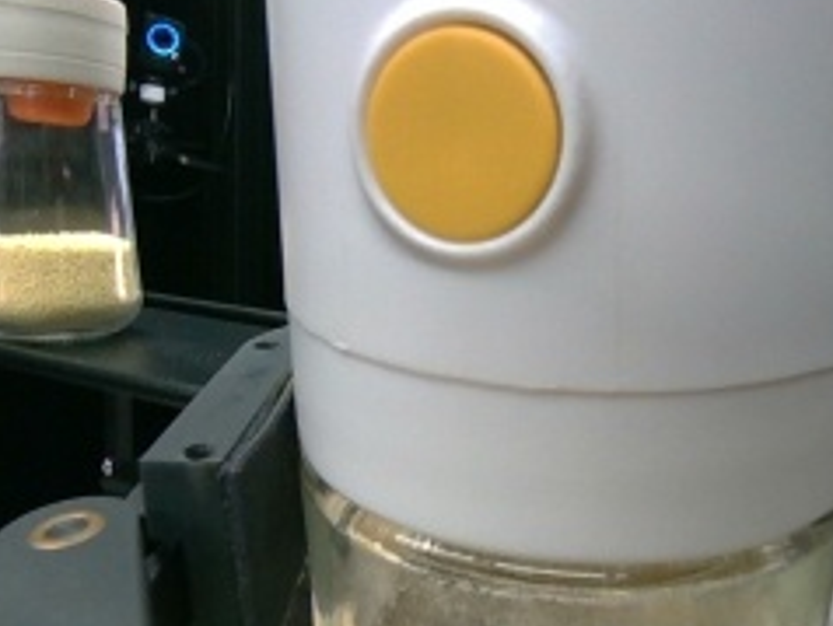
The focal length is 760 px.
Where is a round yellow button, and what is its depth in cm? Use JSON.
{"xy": [463, 127], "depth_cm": 5.2}
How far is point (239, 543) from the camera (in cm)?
7.1
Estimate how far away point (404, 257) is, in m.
0.06
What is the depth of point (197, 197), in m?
1.34
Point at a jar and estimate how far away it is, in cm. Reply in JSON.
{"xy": [50, 267], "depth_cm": 27.4}
